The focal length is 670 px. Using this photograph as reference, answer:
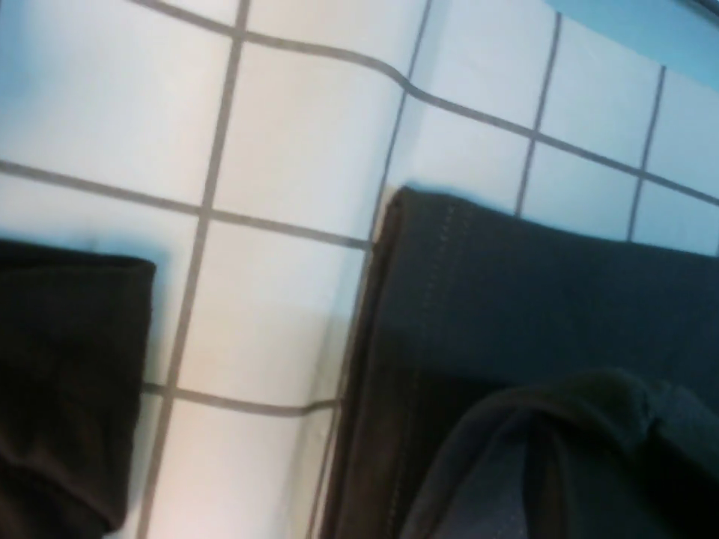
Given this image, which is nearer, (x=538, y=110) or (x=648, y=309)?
(x=538, y=110)

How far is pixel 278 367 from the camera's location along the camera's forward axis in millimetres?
152

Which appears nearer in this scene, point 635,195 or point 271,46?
point 271,46

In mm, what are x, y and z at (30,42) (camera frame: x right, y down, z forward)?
(-60, -42, 123)

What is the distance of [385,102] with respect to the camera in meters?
0.154

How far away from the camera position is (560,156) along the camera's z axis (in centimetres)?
19.1

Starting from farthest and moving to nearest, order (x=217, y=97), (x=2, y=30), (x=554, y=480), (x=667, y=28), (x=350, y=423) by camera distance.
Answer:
(x=667, y=28), (x=350, y=423), (x=217, y=97), (x=2, y=30), (x=554, y=480)

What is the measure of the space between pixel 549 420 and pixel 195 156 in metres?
0.086

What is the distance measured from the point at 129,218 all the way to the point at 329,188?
4.3 cm

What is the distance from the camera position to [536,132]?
0.610ft

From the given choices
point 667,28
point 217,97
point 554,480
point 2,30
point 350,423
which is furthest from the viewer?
point 667,28

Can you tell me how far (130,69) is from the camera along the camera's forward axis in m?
0.132

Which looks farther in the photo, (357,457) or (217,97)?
(357,457)

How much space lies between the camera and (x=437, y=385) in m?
0.176

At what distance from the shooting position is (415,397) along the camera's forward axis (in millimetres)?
173

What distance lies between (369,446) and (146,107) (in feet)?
0.312

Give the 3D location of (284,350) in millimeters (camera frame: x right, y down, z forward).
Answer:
(-17, 18, 152)

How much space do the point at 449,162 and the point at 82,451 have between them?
10.8 cm

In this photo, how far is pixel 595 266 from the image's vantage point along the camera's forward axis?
20.5 centimetres

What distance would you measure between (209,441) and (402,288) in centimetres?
6.0

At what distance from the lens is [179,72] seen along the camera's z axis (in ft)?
0.448

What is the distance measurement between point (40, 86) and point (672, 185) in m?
0.182

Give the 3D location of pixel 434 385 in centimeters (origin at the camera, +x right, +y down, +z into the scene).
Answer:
(2.0, 3.0, 17.6)
